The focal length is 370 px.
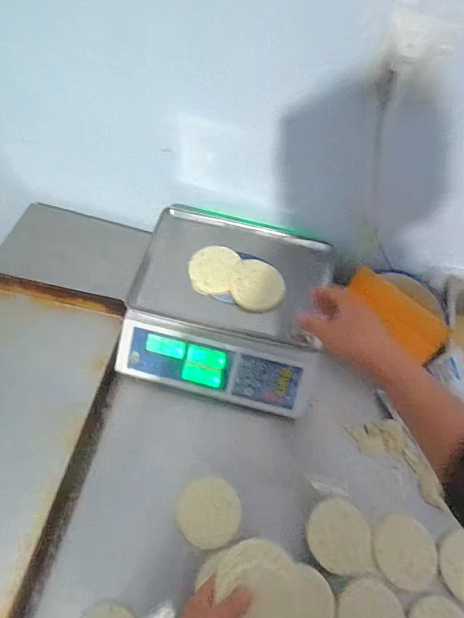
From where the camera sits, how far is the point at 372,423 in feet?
2.201

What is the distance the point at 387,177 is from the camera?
0.611 metres

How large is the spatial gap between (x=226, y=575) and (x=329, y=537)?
8.59 inches

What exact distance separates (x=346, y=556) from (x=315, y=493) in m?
0.094

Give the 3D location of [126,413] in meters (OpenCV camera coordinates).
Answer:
(-0.193, 0.191, 0.684)

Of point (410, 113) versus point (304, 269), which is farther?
point (304, 269)

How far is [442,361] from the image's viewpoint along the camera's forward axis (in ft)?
2.019

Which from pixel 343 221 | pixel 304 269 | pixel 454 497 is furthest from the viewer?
pixel 304 269

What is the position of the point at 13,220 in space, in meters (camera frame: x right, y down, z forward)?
(-0.484, -0.196, 0.829)

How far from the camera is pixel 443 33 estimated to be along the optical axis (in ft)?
1.635

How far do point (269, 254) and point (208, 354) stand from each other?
0.871 ft

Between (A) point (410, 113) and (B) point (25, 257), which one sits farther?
(B) point (25, 257)

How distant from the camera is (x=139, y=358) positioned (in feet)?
2.165

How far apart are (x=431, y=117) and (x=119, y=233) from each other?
0.700 metres

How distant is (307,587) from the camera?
54.1cm

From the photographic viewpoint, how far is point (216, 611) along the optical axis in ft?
1.378

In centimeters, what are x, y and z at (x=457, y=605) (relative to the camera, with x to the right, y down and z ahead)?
(33.2, 43.7, 55.2)

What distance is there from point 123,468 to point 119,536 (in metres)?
0.106

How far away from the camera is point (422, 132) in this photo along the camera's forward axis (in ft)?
1.831

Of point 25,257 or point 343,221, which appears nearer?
point 343,221

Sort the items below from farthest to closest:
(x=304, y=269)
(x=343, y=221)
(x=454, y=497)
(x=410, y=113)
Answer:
(x=304, y=269)
(x=343, y=221)
(x=410, y=113)
(x=454, y=497)

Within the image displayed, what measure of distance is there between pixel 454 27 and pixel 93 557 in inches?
37.14

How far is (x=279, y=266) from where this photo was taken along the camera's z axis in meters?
0.776
